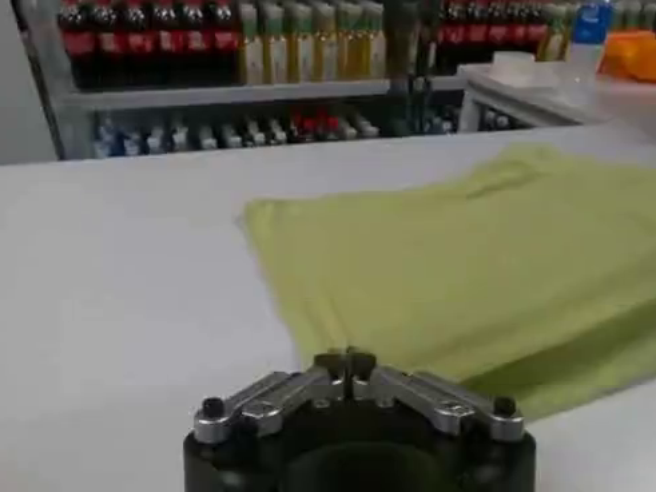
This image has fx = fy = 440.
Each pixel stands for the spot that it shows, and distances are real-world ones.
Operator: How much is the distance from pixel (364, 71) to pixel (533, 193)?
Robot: approx. 95.5 centimeters
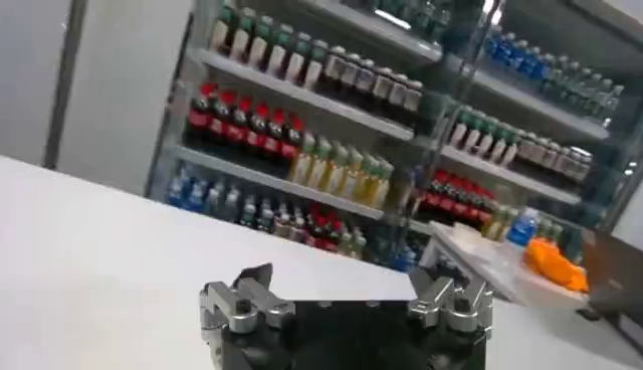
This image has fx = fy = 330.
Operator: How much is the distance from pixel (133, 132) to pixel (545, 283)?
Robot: approx. 196.1 centimeters
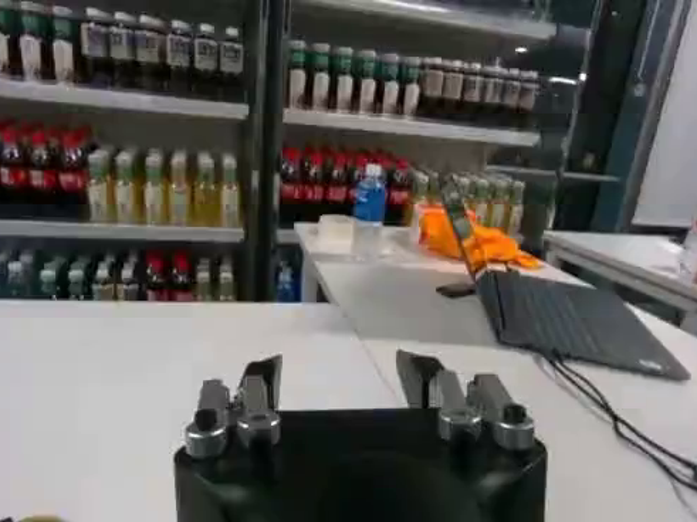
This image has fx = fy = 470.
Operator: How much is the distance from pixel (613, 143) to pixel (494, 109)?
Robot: approx. 141.4 centimeters
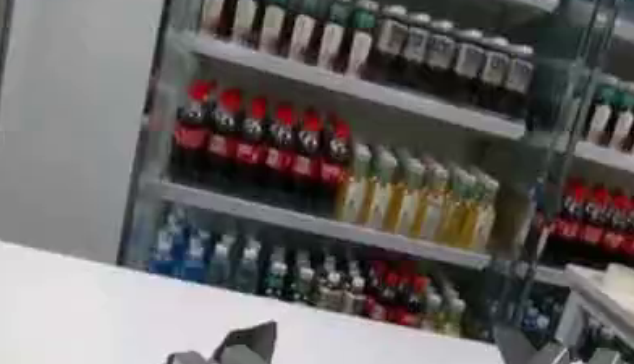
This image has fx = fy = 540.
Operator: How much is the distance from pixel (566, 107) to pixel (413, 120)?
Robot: approx. 50.7 centimeters
